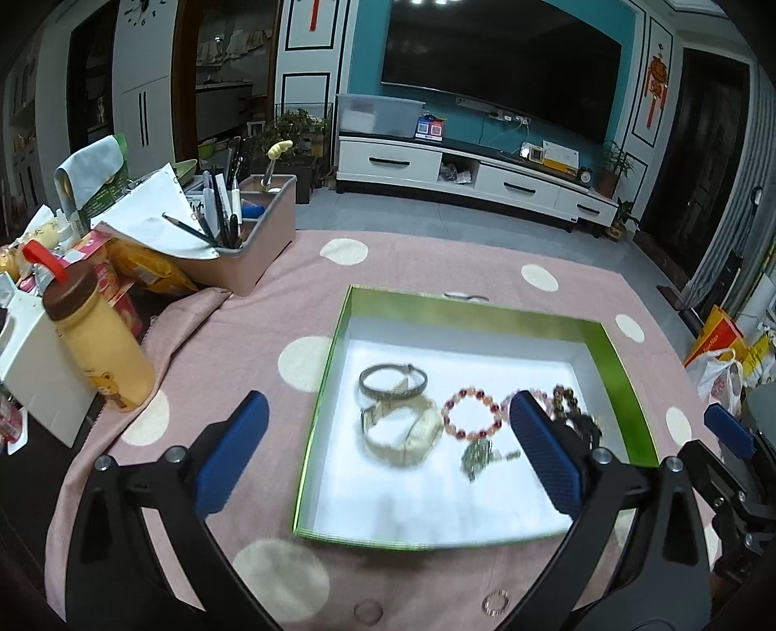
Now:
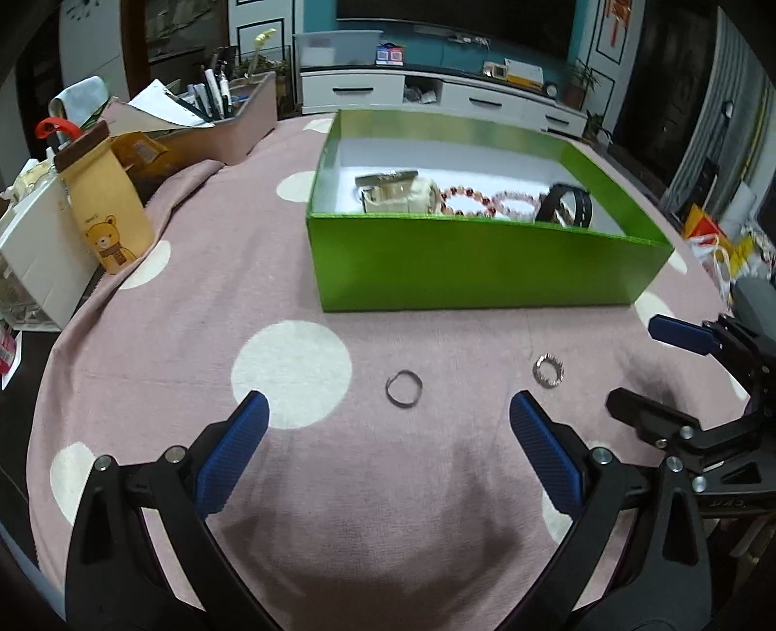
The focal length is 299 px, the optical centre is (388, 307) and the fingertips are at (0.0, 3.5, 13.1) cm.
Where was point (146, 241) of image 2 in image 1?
[146, 388]
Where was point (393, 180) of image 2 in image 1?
[397, 398]
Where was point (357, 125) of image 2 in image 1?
[369, 305]
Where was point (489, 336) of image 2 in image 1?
[453, 575]
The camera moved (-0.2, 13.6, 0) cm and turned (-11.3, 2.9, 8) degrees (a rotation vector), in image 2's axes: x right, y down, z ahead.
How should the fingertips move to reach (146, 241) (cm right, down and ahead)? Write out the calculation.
Same point in image 1: (146, 388)
Lens distortion: too large to triangulate
Depth ≈ 21.4 cm
Right of the camera ≈ -23.4 cm
Down from the camera ≈ -6.4 cm
From the fingertips = (right, down, depth) − fingertips = (-23.4, -6.4, 21.4) − (0.0, 3.5, 13.1) = (-23.4, -9.9, 8.3) cm
If I closed now, would that point be between the fingertips? no
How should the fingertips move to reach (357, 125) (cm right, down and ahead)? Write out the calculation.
Same point in image 1: (369, 305)
Lens distortion: too large to triangulate
Depth ≈ 26.7 cm
Right of the camera ≈ -3.2 cm
Down from the camera ≈ -18.9 cm
From the fingertips = (right, down, depth) − fingertips = (-3.2, -18.9, 26.7) − (0.0, 3.5, 13.1) = (-3.2, -22.4, 13.6) cm
If I closed now, would that point be between the fingertips? no
